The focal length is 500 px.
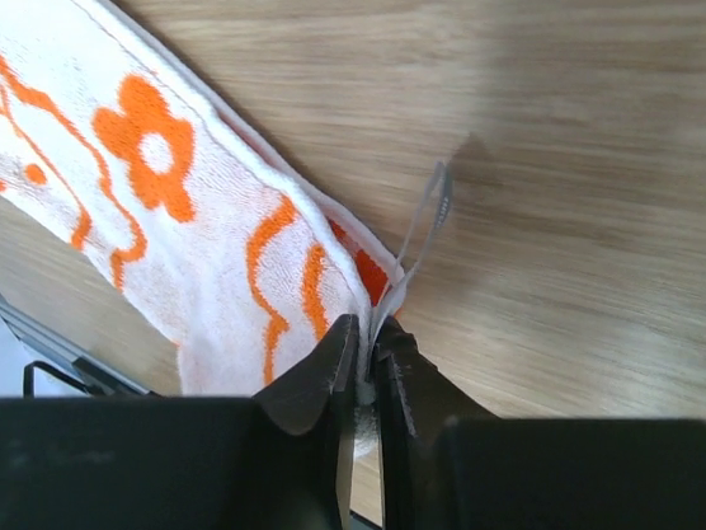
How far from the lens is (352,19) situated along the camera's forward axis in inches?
4.64

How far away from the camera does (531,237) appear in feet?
0.401

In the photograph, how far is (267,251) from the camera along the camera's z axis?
0.574ft

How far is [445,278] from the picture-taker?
148 mm

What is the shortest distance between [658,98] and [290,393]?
0.282 ft

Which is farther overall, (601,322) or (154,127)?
(154,127)

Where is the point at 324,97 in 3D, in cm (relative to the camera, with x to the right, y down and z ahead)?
(-0.8, -4.6, 13.6)

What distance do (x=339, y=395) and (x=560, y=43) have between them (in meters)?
0.078

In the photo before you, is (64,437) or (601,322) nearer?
(64,437)

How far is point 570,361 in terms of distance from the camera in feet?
0.449

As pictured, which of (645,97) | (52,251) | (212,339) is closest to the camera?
(645,97)

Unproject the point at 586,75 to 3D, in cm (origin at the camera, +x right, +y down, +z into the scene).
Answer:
(4.5, -3.7, 9.4)

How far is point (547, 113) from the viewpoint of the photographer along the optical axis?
103 millimetres

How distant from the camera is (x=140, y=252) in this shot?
0.752 ft

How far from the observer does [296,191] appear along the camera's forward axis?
0.499ft

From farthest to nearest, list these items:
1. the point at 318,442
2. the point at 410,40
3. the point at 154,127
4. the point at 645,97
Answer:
the point at 154,127, the point at 410,40, the point at 645,97, the point at 318,442

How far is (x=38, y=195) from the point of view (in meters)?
0.252

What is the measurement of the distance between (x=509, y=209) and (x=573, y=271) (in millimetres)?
22

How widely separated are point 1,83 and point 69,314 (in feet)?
0.922

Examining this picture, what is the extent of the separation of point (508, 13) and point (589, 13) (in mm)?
15

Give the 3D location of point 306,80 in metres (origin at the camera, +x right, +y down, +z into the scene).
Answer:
(-0.013, -0.050, 0.137)

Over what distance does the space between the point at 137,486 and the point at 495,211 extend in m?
0.109

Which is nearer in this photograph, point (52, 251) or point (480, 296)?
point (480, 296)
